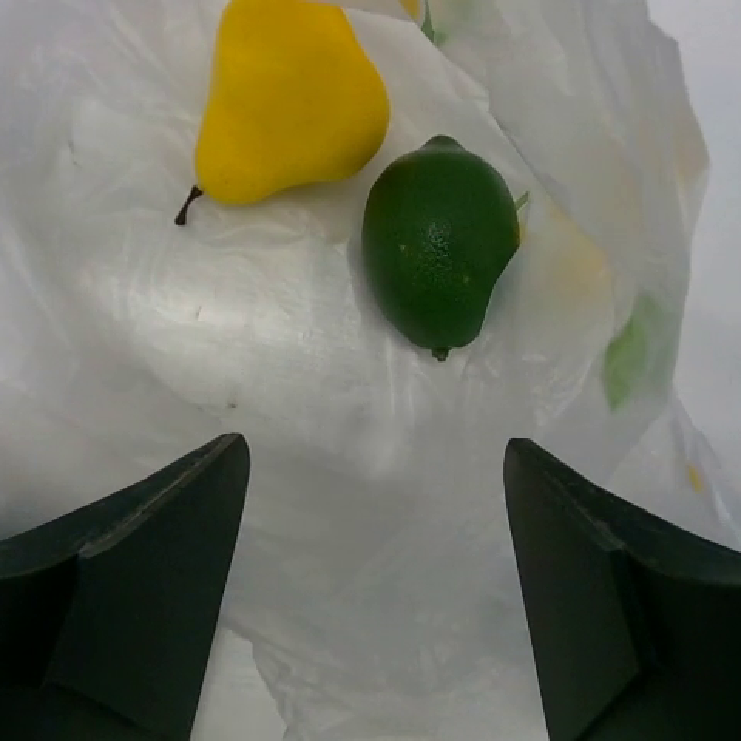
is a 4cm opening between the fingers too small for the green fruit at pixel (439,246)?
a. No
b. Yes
b
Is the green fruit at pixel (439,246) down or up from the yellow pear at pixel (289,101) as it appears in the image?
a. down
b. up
a
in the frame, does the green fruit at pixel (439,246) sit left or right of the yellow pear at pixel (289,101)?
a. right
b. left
a
